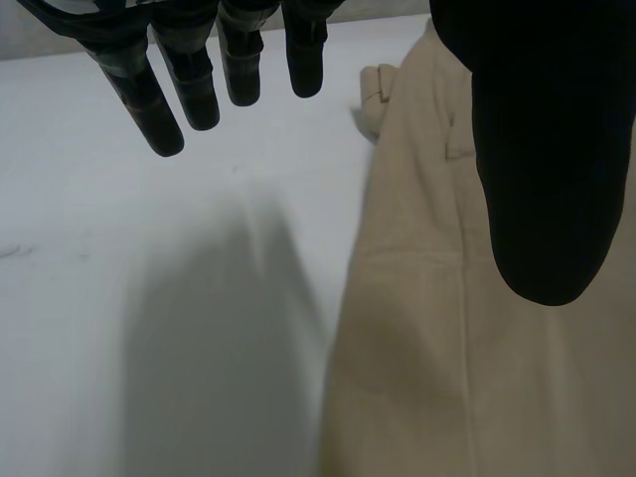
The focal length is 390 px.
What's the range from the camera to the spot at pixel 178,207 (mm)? roughly 264 mm
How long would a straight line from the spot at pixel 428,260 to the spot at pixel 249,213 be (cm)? roughly 11.7 cm
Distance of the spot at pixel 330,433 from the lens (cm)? roughly 14.7 cm
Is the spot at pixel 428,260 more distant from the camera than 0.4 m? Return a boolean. false
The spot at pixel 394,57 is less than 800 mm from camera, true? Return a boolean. true
